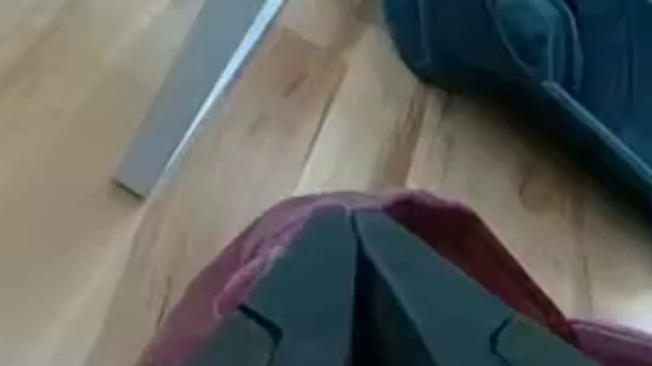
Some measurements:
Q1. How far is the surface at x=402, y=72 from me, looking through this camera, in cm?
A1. 41.4 cm

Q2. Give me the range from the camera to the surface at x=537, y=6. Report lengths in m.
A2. 0.466 m

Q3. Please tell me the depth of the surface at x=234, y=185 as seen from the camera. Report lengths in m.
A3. 0.304 m

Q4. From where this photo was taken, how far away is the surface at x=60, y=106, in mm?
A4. 283 mm

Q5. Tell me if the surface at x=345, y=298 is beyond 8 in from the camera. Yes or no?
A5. No

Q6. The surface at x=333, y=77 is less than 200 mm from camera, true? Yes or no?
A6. No

